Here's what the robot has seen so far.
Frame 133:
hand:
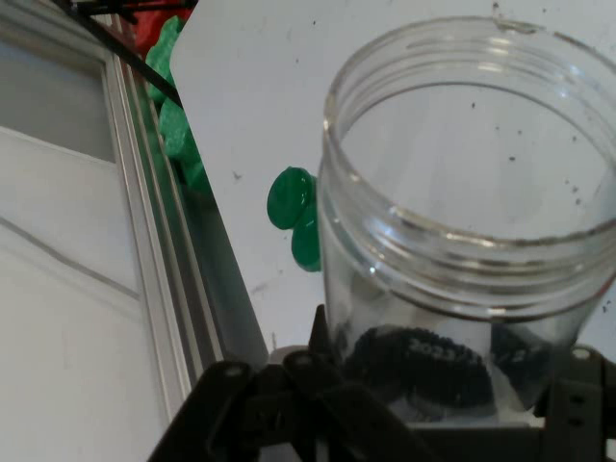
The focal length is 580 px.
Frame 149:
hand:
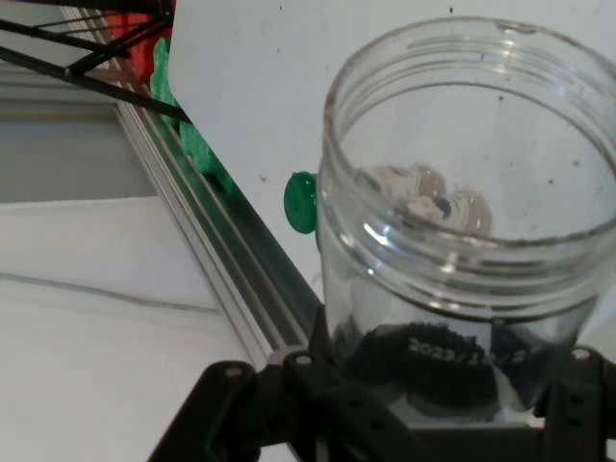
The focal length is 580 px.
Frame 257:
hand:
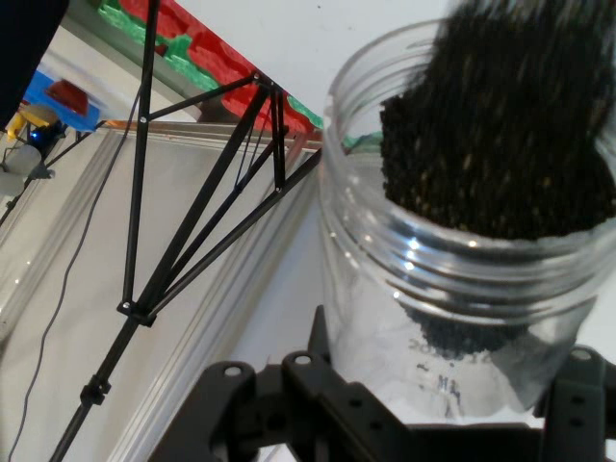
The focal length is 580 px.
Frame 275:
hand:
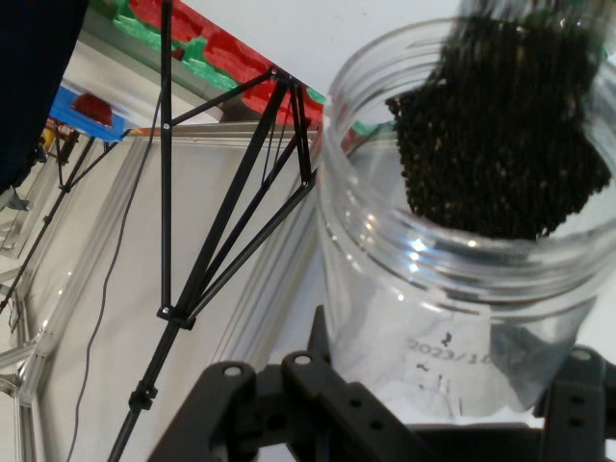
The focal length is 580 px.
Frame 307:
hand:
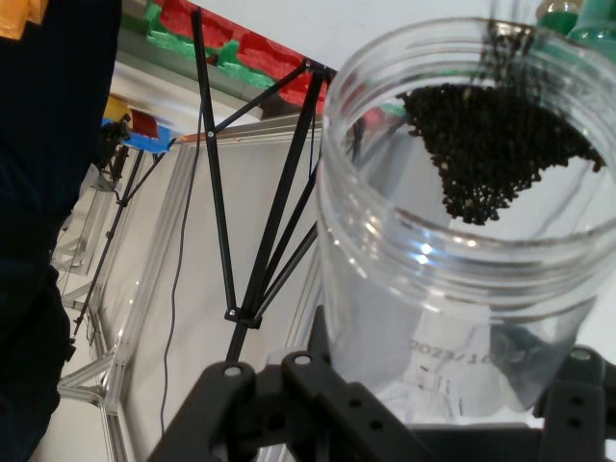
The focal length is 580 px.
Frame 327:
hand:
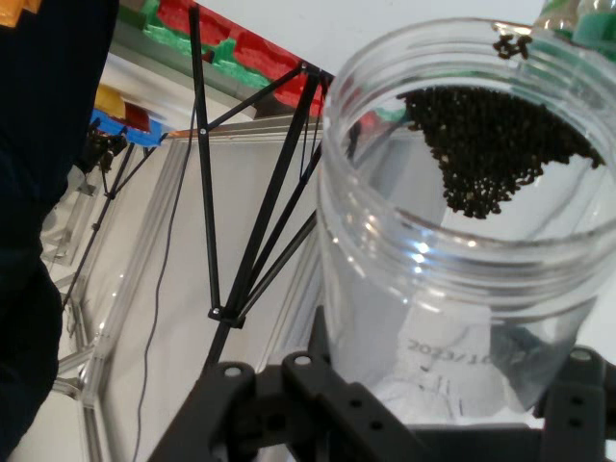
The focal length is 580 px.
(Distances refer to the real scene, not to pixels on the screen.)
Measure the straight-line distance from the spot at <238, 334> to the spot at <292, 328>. ~26.0 cm
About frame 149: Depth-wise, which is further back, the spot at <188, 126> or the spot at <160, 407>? the spot at <188, 126>
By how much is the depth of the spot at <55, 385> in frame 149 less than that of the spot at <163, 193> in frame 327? 173.0 cm
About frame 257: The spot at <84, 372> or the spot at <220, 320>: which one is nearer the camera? the spot at <220, 320>
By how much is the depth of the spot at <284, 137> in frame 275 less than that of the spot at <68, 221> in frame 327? 186.7 cm
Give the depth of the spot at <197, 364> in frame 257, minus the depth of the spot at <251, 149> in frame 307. -69.7 cm
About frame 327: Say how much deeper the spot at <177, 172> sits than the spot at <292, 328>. ~110.1 cm
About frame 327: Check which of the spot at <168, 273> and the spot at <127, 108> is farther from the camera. the spot at <168, 273>
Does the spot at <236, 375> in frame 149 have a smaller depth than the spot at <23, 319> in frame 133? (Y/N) Y
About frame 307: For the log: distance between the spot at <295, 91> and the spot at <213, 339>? ~79.0 cm
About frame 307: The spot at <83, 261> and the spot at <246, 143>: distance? ~176.9 cm
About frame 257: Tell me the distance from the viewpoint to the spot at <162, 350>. ~127.2 cm
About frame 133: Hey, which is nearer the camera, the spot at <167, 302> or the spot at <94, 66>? the spot at <167, 302>
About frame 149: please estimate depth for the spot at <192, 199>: ~81.9 cm
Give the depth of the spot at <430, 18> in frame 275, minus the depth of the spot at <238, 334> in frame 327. -90.0 cm
